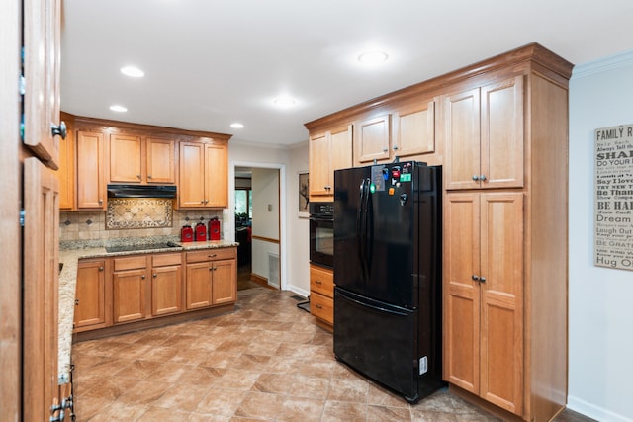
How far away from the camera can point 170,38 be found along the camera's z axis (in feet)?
6.35

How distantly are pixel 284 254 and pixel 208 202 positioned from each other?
168 centimetres

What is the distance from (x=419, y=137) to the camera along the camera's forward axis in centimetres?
265

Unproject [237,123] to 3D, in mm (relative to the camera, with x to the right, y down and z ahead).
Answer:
(-928, -1039, 3934)

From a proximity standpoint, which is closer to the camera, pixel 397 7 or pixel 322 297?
pixel 397 7

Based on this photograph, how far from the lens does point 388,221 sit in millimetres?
2512

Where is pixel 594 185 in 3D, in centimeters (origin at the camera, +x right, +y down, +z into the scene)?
(187, -17, 224)

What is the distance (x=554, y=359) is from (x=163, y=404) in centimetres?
277

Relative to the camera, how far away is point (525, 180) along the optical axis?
2.04 metres

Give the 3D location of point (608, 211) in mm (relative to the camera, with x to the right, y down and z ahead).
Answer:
(1916, 6, 2186)

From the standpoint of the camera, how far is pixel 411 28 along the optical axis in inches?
71.7

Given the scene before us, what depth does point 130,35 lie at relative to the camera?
1904mm

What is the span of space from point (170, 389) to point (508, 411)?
245 centimetres

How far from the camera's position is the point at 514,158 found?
208 centimetres

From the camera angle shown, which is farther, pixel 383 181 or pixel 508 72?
pixel 383 181

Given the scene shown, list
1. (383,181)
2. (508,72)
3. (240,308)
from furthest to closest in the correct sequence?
(240,308) > (383,181) > (508,72)

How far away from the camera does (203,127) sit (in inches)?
164

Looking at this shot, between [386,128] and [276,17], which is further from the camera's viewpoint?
[386,128]

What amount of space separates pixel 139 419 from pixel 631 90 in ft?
12.7

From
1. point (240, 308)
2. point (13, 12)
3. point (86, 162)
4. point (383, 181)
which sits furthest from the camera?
point (240, 308)

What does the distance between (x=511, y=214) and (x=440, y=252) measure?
1.92 feet

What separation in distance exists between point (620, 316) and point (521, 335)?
70 centimetres

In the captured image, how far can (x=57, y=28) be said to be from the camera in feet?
3.08
